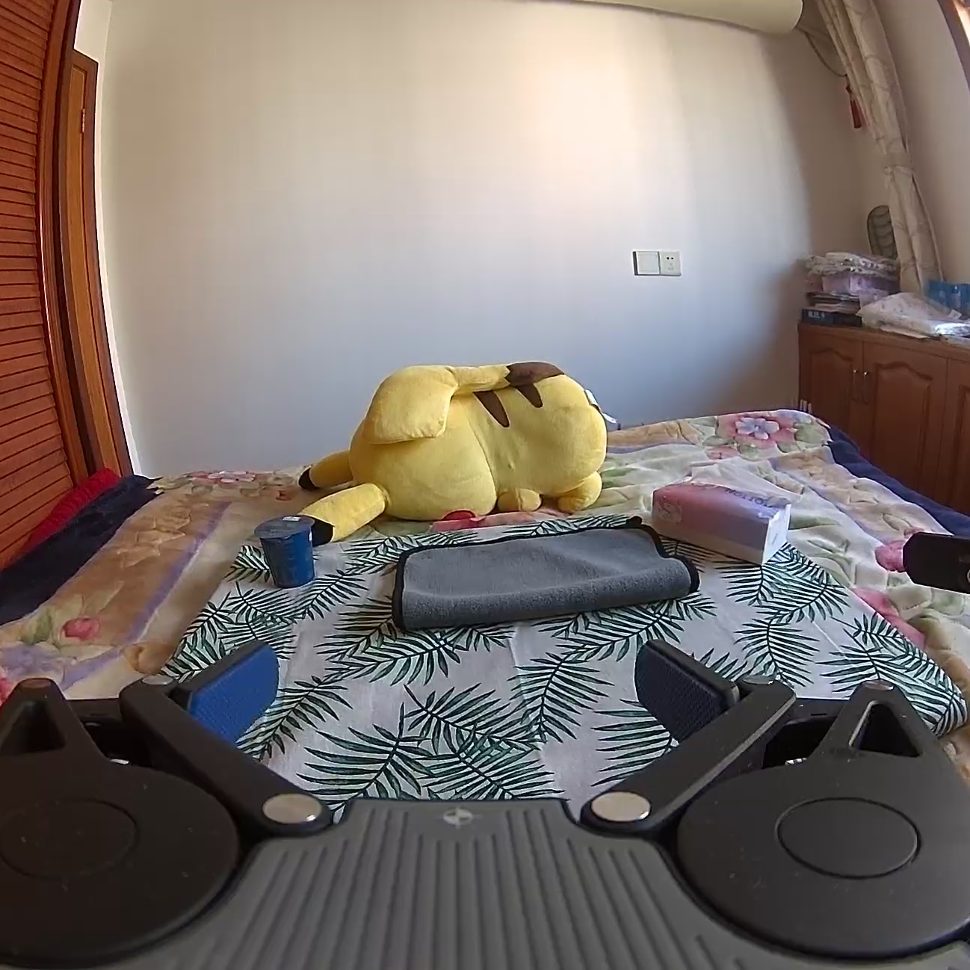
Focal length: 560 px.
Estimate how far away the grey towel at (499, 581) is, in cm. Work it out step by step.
Physical span ≈ 28.7 cm
Opposite edges: (393, 595), (684, 557)
Apparent span = √((684 − 393)² + (595 − 557)²) = 293 px
Distance from the camera = focal length × physical span ÷ apparent span = 560 × 28.7 ÷ 293 = 54.9 cm
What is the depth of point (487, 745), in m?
0.353
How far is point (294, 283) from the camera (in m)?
1.634
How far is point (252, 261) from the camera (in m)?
1.595
